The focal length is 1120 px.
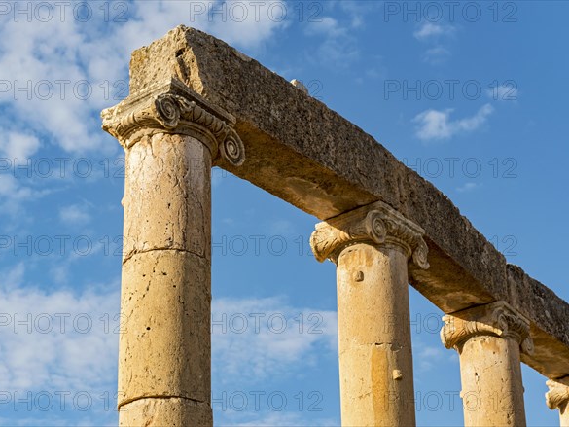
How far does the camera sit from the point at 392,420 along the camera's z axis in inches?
609

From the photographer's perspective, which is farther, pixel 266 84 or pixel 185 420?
pixel 266 84

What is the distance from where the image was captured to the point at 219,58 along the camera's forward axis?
14172 mm

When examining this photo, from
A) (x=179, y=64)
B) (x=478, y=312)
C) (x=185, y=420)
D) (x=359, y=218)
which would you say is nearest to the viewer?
(x=185, y=420)

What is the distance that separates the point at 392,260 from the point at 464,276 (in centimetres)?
253

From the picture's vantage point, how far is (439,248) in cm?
1792

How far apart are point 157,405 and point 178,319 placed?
99 centimetres

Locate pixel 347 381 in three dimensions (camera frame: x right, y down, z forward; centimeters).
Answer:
(90, 240, 1600)

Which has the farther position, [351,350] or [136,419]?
[351,350]

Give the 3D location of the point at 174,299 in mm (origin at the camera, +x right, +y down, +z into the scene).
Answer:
(-1202, 936, 12243)

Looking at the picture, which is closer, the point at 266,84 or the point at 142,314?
the point at 142,314

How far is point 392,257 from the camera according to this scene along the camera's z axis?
653 inches

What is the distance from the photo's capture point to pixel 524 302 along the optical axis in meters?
20.4

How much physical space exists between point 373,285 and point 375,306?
1.10ft

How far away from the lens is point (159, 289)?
40.3ft

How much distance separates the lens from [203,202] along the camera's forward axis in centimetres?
1307

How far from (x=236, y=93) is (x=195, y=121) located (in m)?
1.18

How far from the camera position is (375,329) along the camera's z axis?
628 inches

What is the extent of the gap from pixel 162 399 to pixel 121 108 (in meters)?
3.72

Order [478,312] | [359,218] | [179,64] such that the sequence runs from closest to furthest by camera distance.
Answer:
[179,64]
[359,218]
[478,312]

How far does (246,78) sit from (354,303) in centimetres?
382

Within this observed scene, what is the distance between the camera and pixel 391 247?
1666 centimetres

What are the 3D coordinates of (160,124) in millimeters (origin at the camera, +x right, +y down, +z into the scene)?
(-1445, -1039, 13001)
